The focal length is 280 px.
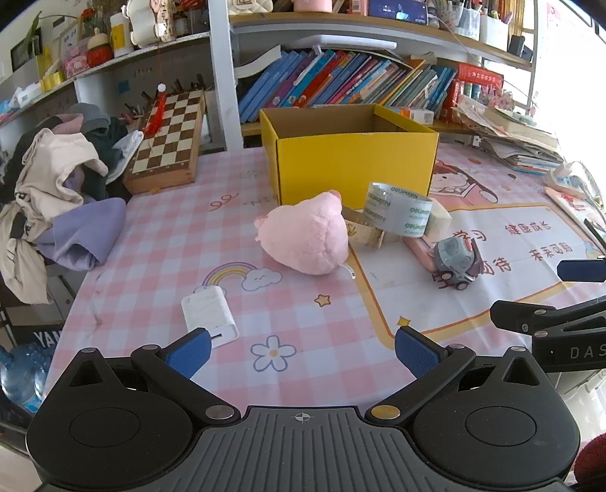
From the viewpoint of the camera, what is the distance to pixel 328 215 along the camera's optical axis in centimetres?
27.1

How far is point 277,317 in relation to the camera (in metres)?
0.273

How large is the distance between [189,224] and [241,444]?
1.302 feet

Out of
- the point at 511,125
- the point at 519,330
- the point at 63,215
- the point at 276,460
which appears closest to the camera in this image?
the point at 276,460

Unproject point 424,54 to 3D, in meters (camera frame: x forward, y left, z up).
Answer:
(0.655, -0.381, 0.654)

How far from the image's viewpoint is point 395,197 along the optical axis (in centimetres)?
29.6

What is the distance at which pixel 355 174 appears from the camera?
1.211 feet

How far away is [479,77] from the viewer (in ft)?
2.126

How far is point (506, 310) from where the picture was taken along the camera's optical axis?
5.62 inches

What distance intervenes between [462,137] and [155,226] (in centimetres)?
84.3

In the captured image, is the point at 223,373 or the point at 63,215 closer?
the point at 223,373

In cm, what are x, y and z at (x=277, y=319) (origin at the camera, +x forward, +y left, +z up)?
(27.1, 2.6, -5.7)

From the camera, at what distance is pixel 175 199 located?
1.517 feet

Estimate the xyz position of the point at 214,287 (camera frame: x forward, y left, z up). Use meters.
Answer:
(0.267, 0.087, -0.026)

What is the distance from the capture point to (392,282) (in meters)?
0.301

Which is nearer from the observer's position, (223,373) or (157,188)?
(223,373)

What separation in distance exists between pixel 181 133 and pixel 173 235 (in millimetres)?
265

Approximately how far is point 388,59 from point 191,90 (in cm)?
51.9

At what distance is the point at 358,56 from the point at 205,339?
2.492 feet

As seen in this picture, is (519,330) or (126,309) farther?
(126,309)

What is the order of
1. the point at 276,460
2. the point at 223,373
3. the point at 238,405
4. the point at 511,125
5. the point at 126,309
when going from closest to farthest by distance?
the point at 276,460
the point at 238,405
the point at 223,373
the point at 126,309
the point at 511,125

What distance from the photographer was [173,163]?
47.1 centimetres

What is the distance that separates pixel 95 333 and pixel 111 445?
29.2 centimetres
